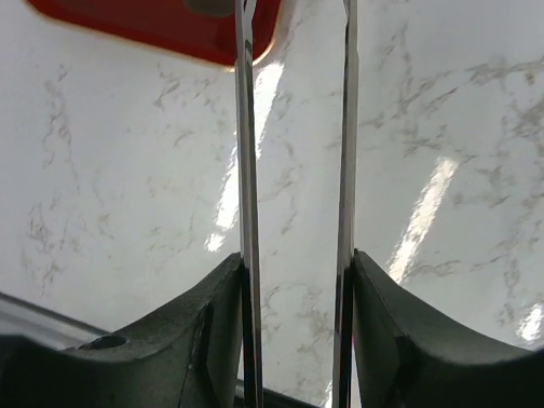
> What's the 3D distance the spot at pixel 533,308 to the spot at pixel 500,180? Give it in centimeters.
10.4 cm.
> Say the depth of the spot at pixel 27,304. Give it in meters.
0.362 m.
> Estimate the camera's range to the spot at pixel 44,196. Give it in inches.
13.0 in.
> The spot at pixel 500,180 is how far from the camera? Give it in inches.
11.0 in.
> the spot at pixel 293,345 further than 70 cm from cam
No.
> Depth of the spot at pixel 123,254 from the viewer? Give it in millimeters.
335 mm.
